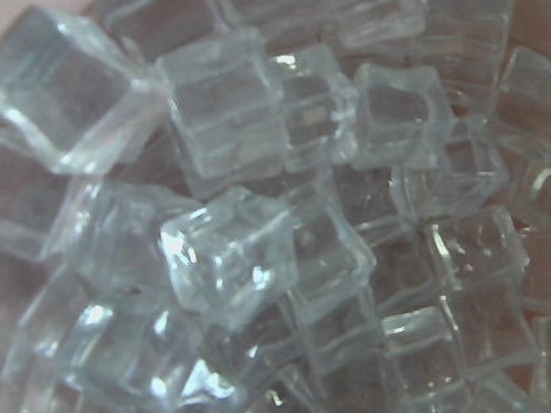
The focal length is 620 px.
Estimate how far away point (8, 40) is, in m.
0.115
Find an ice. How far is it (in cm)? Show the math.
Pixel: (57, 79)
Edges: (5, 36), (127, 146)
Span in the image = √((127 - 5)² + (146 - 36)²) = 164 px
Physical span ≈ 3.2 cm
Depth = focal length · physical span / span in the image = 620 · 3.2 / 164 = 12.1 cm
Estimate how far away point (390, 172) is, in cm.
17.2
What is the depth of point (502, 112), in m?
0.174
